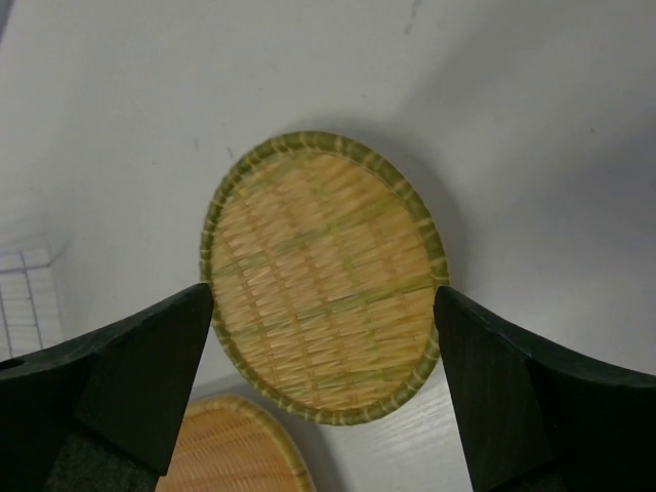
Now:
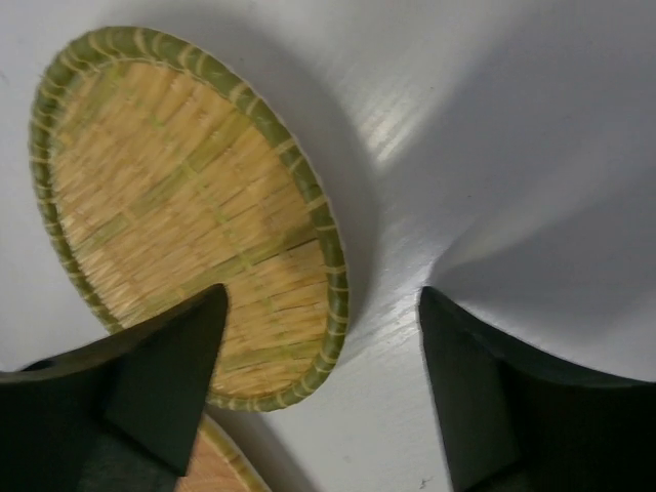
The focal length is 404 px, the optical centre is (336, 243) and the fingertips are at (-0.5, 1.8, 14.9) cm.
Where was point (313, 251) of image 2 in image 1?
[425, 295]
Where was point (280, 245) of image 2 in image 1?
[396, 289]
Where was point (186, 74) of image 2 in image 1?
[361, 167]
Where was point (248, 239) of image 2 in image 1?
[369, 283]
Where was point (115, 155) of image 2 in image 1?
[277, 209]
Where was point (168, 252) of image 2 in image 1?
[293, 286]
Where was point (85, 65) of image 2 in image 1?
[286, 149]
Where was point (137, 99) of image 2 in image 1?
[314, 176]
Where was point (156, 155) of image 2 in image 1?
[311, 214]
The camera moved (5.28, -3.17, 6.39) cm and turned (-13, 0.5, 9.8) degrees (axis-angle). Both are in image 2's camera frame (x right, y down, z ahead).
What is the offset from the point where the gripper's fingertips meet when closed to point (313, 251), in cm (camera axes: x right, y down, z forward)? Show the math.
In image 1: (425, 295)
Lens distortion: small
Corrected for the turn = (425, 295) rotated by (13, -0.5, -9.8) degrees = (421, 188)
Parallax in x = 421 - 313 = 108 px
Pixels from centre = 421 - 336 = 85 px
Depth = (focal length * move right - pixels from centre * move ahead) / parallax = (404 * 5.28 - 85 * 6.39) / 108 = (2133.12 - 543.15) / 108 = 1589.97 / 108 = 14.7 cm
Right of the camera = (x - centre x) * depth / focal length = (313 - 336) * 14.7 / 404 = -0.8 cm
Down from the camera = (y - centre y) * depth / focal length = (251 - 243) * 14.7 / 404 = 0.3 cm
From the fingertips = (right, down, depth) - fingertips = (-0.8, 0.3, 14.7) - (-0.5, 1.8, 14.9) = (-0.3, -1.5, -0.2) cm
Between the fingers? maybe
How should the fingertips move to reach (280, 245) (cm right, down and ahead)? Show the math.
In image 1: (396, 289)
Lens distortion: small
Corrected for the turn = (396, 289) rotated by (13, -0.5, -9.8) degrees = (392, 187)
Parallax in x = 392 - 280 = 112 px
Pixels from centre = 392 - 336 = 56 px
Depth = (focal length * move right - pixels from centre * move ahead) / parallax = (404 * 5.28 - 56 * 6.39) / 112 = (2133.12 - 357.84) / 112 = 1775.28 / 112 = 15.9 cm
Right of the camera = (x - centre x) * depth / focal length = (280 - 336) * 15.9 / 404 = -2.2 cm
Down from the camera = (y - centre y) * depth / focal length = (245 - 243) * 15.9 / 404 = 0.1 cm
From the fingertips = (right, down, depth) - fingertips = (-2.2, 0.1, 15.9) - (-0.5, 1.8, 14.9) = (-1.7, -1.7, 1.0) cm
Between the fingers? no
